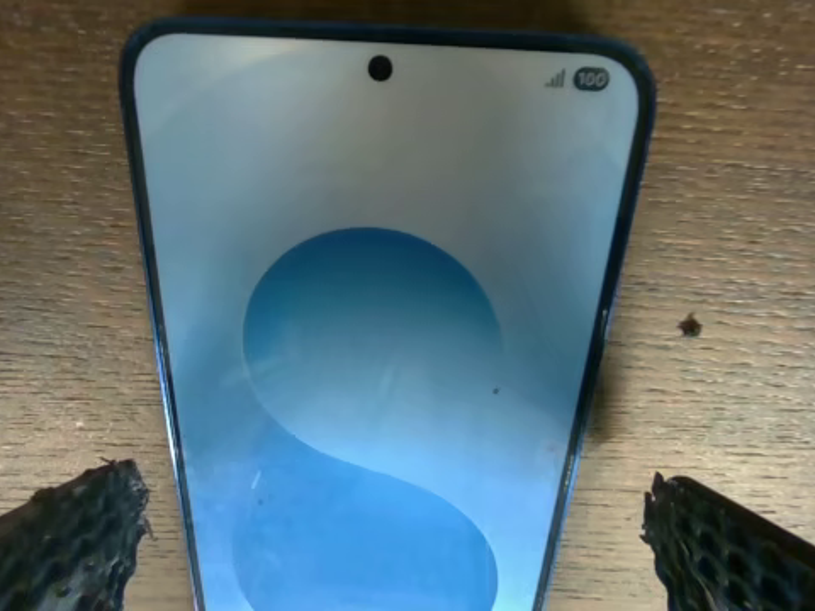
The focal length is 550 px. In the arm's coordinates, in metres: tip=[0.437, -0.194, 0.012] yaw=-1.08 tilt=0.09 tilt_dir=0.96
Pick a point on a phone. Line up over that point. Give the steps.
Phone: at (387, 170)
Going straight down, the gripper lands at: (401, 476)
Gap right in the picture ≈ -0.003 m
Gap up in the picture ≈ 0.055 m
Picture right, in the arm's axes = (cos(yaw), sin(yaw)) = (cos(-1.08), sin(-1.08)) = (0.471, -0.882)
Picture up, in the arm's axes = (-sin(yaw), cos(yaw)) = (0.882, 0.471)
Move = gap right × picture right + gap up × picture up = -0.003 × (0.471, -0.882) + 0.055 × (0.882, 0.471) = (0.047, 0.029) m
New position = tip + move = (0.437, -0.194) + (0.047, 0.029) = (0.484, -0.165) m
Length of the move = √(0.047² + 0.029²) = 0.055 m
Lined up to begin with (within 0.02 m)? 0.055 ≥ 0.02, so no
